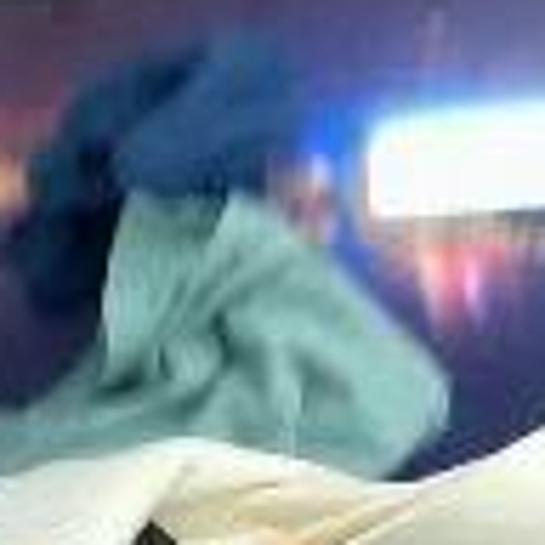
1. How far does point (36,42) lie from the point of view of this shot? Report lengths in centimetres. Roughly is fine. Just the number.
113
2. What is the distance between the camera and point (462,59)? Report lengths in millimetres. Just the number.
1084
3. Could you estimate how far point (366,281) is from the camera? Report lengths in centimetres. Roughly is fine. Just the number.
95
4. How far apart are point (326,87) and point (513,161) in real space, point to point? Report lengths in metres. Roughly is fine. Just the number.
0.16
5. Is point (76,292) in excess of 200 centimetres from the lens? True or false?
False
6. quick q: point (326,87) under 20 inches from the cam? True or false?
False
